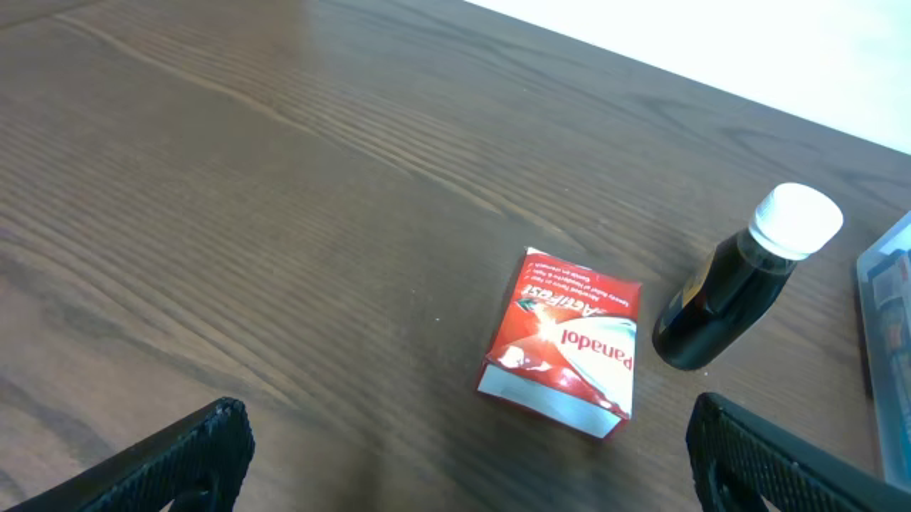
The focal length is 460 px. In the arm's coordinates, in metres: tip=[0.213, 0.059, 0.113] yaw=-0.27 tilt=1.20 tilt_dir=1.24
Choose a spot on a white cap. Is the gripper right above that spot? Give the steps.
White cap: at (799, 219)
Spot straight below the gripper: below the picture
Error right in the picture: about 0.151 m
Error up in the picture: about 0.105 m
Picture right, in the arm's axes = (cos(yaw), sin(yaw)) = (cos(-0.27), sin(-0.27)) = (0.964, -0.267)
Picture up, in the arm's axes = (-sin(yaw), cos(yaw)) = (0.267, 0.964)
Move = error right * picture right + error up * picture up = 0.151 * (0.964, -0.267) + 0.105 * (0.267, 0.964) = (0.174, 0.061) m
Target = tip + move = (0.213, 0.059) + (0.174, 0.061) = (0.387, 0.120) m
Distance to move = sqrt(0.174^2 + 0.061^2) = 0.184 m
Lined up (within 0.02 m)? 0.184 >= 0.02, so no
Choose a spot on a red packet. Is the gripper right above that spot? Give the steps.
Red packet: at (561, 356)
Spot straight below the gripper: below the picture
Error right in the picture: about 0.066 m
Error up in the picture: about 0.075 m
Picture right, in the arm's axes = (cos(yaw), sin(yaw)) = (cos(-0.27), sin(-0.27)) = (0.964, -0.267)
Picture up, in the arm's axes = (-sin(yaw), cos(yaw)) = (0.267, 0.964)
Move = error right * picture right + error up * picture up = 0.066 * (0.964, -0.267) + 0.075 * (0.267, 0.964) = (0.084, 0.055) m
Target = tip + move = (0.213, 0.059) + (0.084, 0.055) = (0.297, 0.114) m
Distance to move = sqrt(0.084^2 + 0.055^2) = 0.100 m
Lined up (within 0.02 m)? 0.100 >= 0.02, so no
